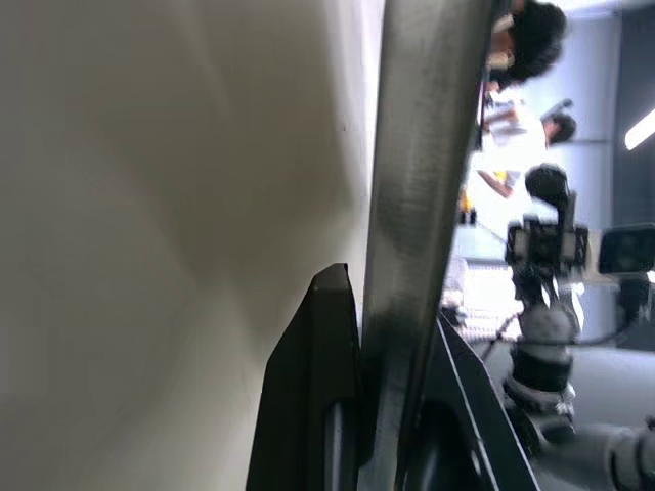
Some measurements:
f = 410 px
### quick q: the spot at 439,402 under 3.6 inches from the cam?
Yes

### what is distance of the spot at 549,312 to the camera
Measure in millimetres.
Maybe 377 millimetres.

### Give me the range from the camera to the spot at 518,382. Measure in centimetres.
Estimated at 43.4 centimetres.

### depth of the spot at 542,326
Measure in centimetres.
I'd say 38.5 centimetres.

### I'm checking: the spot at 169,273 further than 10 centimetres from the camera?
No

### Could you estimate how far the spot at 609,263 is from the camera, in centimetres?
32.5 centimetres from the camera.

